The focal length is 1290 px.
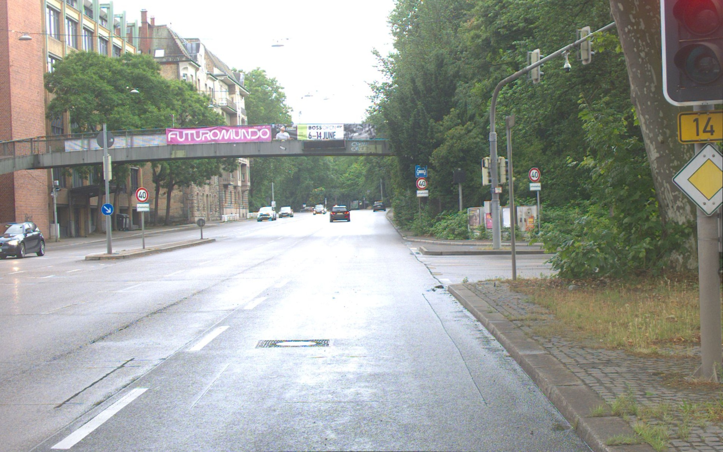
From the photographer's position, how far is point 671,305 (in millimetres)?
17198

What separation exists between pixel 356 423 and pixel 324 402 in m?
0.82

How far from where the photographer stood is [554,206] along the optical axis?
54511 millimetres

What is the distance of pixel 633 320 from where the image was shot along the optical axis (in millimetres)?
14628

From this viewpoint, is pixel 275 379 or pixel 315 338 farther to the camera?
pixel 315 338

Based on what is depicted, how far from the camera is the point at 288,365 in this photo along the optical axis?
12657 mm

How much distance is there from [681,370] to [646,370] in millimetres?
344

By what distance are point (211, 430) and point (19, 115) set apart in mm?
72124

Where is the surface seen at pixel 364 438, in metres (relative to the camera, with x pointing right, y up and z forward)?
(0.03, -1.46, 8.73)

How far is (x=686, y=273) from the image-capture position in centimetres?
2170

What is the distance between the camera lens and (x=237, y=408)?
998 centimetres

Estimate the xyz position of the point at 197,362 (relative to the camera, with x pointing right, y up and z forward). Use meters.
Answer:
(-1.63, -1.41, 13.03)

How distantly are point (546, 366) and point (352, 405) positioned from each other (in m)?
2.21

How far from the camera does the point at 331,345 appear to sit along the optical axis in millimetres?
14643

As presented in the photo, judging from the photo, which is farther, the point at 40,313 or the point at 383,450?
the point at 40,313

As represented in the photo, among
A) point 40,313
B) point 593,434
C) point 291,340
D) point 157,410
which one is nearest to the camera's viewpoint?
point 593,434

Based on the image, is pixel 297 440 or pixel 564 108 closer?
pixel 297 440

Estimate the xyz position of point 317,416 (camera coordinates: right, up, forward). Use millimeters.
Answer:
(-310, -1430, 9550)

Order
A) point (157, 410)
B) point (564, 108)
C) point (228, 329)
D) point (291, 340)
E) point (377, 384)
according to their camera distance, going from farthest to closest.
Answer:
point (564, 108) > point (228, 329) > point (291, 340) > point (377, 384) > point (157, 410)

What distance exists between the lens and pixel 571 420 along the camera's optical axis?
911 centimetres

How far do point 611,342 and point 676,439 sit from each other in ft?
16.8

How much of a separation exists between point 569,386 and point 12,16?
72.7m

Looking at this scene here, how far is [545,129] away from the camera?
68.2 meters
